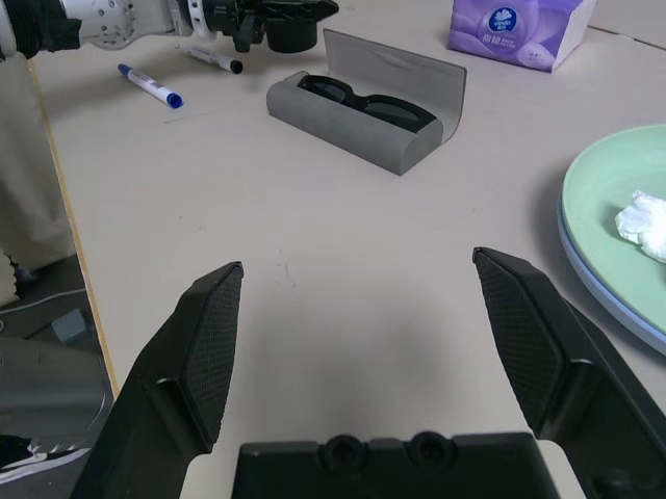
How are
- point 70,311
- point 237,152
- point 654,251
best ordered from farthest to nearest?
point 70,311 > point 237,152 > point 654,251

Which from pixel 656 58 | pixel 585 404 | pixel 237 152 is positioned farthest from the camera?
pixel 656 58

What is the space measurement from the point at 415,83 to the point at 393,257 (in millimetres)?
178

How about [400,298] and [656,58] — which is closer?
[400,298]

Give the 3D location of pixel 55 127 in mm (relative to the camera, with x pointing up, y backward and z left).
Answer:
(120, -398, 267)

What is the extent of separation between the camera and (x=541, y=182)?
30.2 cm

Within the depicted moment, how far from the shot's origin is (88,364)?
0.48 meters

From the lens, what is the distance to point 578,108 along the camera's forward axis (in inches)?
14.50

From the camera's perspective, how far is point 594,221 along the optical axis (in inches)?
10.17

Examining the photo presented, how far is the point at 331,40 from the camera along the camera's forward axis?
38.9 cm

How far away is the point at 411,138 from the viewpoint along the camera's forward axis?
30.1 centimetres

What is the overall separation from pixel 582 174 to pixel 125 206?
32.7 cm

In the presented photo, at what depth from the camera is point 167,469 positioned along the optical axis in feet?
0.27

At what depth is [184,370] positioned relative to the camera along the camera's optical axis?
8.1cm

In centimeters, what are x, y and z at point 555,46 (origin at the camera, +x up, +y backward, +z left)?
(19.8, -39.3, -22.2)

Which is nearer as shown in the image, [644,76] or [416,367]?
[416,367]

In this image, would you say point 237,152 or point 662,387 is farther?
point 237,152

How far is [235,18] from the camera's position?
37.6cm

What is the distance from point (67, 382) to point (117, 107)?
0.982 feet

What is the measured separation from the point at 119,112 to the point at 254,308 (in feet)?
0.97

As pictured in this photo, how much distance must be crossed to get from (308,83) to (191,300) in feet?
1.06

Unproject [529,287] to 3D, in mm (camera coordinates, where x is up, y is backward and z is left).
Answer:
(-9, -97, -48)
